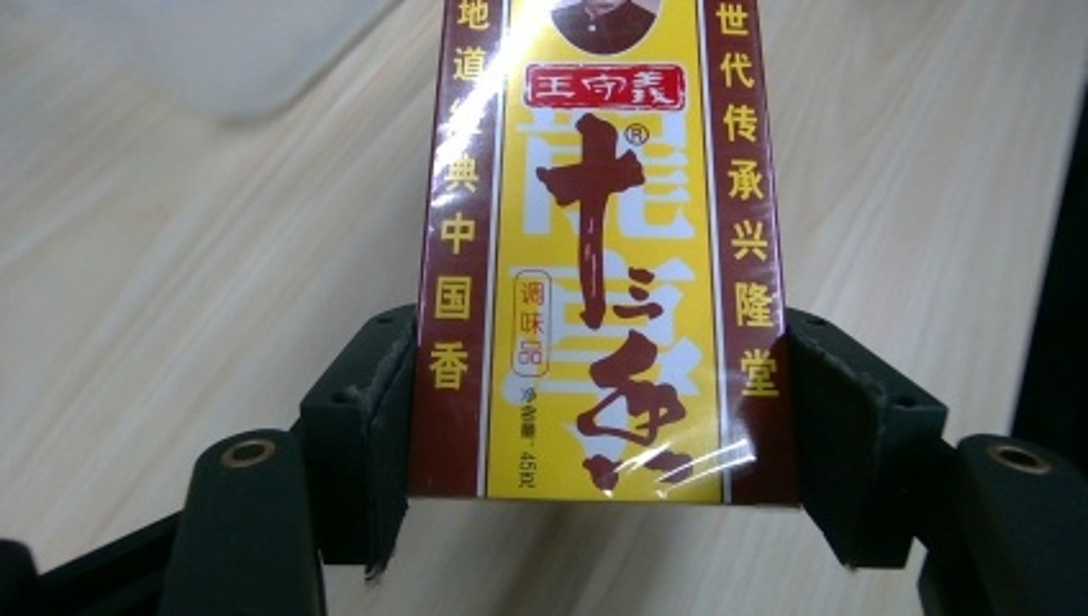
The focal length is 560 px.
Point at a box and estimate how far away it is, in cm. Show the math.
Location: (601, 378)
Opposite edges: (424, 251), (778, 251)
Span in the image = 778 - 424 = 354 px
Real span ≈ 5.7 cm
Distance = focal length × real span / span in the image = 560 × 5.7 / 354 = 9.0 cm
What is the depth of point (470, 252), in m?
0.090
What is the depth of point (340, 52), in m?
0.188
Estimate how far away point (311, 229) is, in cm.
16.4
